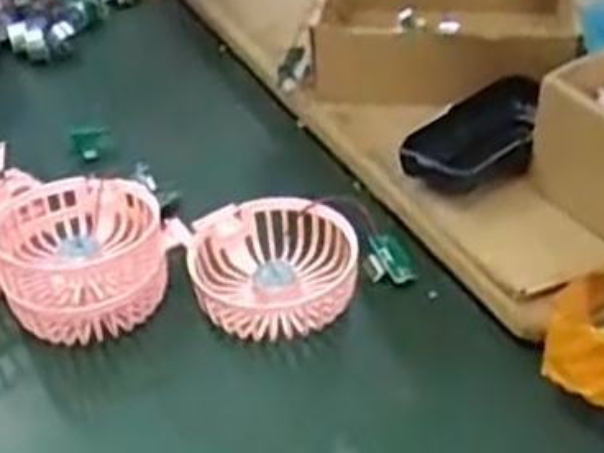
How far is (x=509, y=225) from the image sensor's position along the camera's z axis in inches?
22.01

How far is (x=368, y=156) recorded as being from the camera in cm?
62.8

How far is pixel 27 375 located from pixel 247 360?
4.57 inches

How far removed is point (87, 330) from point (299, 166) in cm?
20.3

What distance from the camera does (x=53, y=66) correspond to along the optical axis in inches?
31.00

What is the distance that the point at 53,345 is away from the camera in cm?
54.6

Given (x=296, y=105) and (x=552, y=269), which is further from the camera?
(x=296, y=105)

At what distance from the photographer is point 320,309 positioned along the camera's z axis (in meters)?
0.541

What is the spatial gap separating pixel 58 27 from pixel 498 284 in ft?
1.397

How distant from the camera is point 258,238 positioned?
592 millimetres

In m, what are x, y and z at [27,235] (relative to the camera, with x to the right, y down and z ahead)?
(-0.154, 0.005, 0.578)

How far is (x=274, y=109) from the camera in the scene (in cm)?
72.4

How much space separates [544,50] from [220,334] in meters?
0.258

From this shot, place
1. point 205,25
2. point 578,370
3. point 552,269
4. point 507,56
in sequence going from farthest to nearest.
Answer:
point 205,25
point 507,56
point 552,269
point 578,370

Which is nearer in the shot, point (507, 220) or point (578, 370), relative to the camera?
point (578, 370)

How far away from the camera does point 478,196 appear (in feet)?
1.927

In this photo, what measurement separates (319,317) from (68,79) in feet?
1.120

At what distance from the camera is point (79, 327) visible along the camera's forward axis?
541 millimetres

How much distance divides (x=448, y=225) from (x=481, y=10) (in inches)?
9.67

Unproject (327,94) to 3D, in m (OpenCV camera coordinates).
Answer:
(0.016, -0.085, 0.678)

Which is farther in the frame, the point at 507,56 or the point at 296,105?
the point at 296,105

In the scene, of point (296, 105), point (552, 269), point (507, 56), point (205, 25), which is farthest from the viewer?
point (205, 25)

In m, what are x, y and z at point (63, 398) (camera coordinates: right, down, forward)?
(-0.121, 0.087, 0.522)
